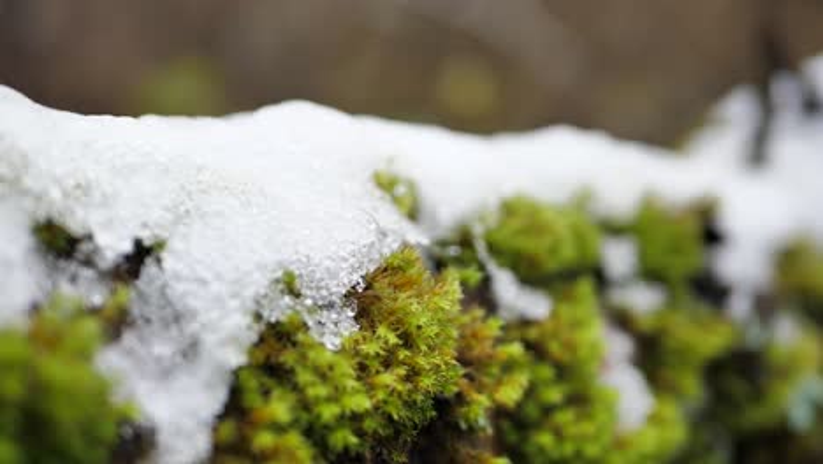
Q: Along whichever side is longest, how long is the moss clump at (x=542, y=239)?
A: 2.6 cm.
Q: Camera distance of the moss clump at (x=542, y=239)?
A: 25.5 cm.
